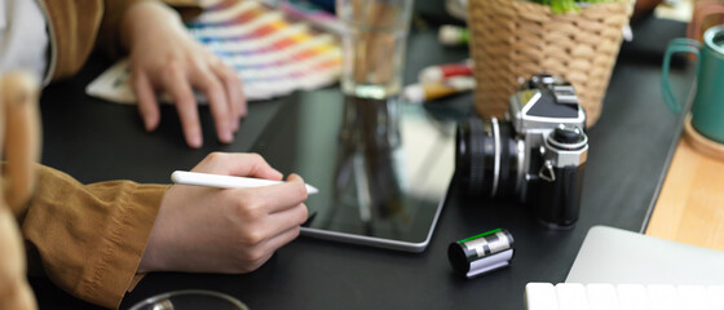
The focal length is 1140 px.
Which one is more in the foreground, the digital drawing tablet or the film roll canister @ (481, 253)?
(a) the film roll canister
(b) the digital drawing tablet
=> (a)
Please tell me the depth of the camera lens as seen from the camera.
(a) 88.1 cm
(b) 57.9 cm
=> (a)
Is distance camera to the vintage film camera smaller than 200 cm?
(a) Yes
(b) No
=> (a)
How far off is pixel (521, 124) from whoever took this picture?
(a) 87.7 cm
(b) 199.6 cm
(c) 132.3 cm
=> (a)
